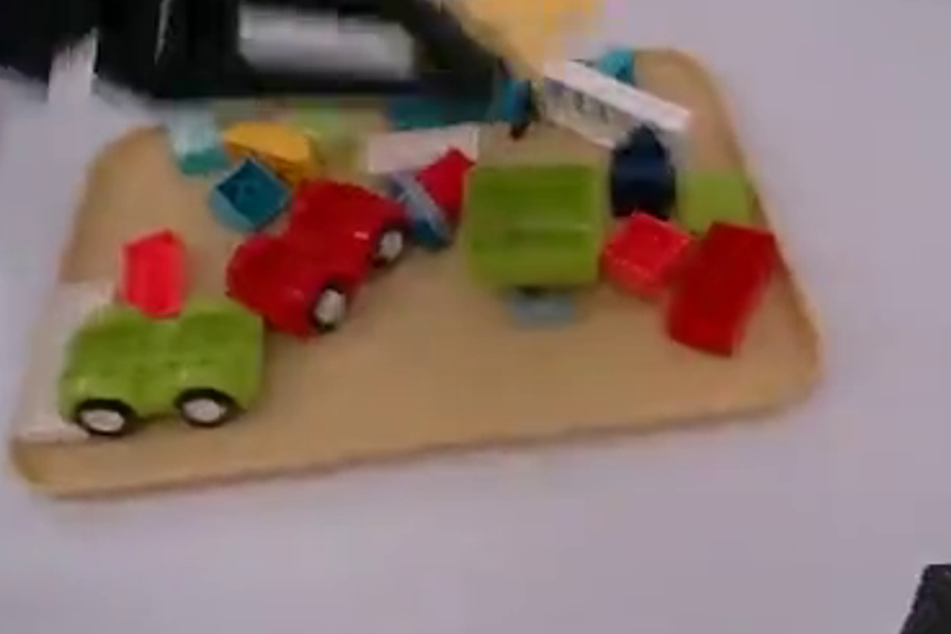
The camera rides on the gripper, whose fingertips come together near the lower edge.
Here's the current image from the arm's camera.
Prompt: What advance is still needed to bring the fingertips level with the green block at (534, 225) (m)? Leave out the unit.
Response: 0.377

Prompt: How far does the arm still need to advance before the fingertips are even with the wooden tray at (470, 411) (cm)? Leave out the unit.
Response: 31.6

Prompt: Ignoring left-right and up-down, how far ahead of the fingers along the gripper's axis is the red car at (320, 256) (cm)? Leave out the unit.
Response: 38.8

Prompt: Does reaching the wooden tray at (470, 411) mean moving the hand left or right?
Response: right

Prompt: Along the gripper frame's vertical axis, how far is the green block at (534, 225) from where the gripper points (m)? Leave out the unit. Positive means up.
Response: -0.127

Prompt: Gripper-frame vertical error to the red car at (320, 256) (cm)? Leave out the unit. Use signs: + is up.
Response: -15.0

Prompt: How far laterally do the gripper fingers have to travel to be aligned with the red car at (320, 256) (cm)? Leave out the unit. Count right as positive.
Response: -5.4

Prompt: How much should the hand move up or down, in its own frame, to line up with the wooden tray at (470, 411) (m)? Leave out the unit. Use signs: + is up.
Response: -0.193

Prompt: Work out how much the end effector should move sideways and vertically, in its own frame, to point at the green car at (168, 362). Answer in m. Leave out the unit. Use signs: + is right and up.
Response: (-0.124, -0.184)

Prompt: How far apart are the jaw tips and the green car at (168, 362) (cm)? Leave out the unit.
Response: 40.8

